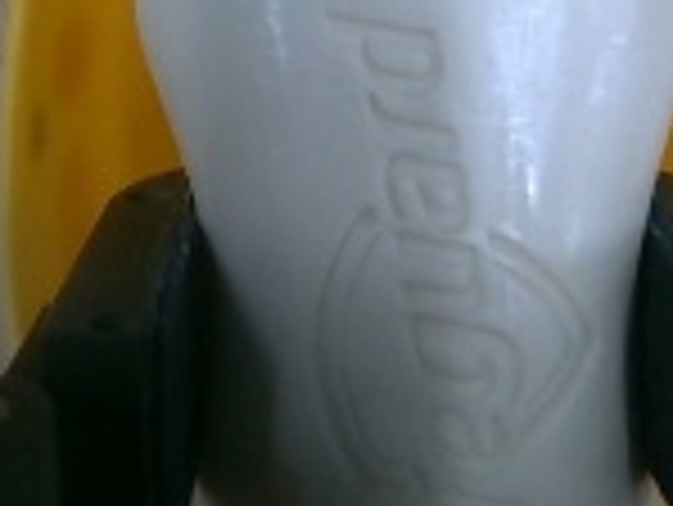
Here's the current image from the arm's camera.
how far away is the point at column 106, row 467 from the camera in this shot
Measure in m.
0.074

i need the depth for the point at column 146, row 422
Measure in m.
0.073

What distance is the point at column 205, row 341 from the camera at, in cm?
9.0

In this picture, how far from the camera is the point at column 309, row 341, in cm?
8.3

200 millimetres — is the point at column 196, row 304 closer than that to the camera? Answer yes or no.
Yes

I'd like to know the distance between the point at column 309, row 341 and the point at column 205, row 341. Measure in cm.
1.2

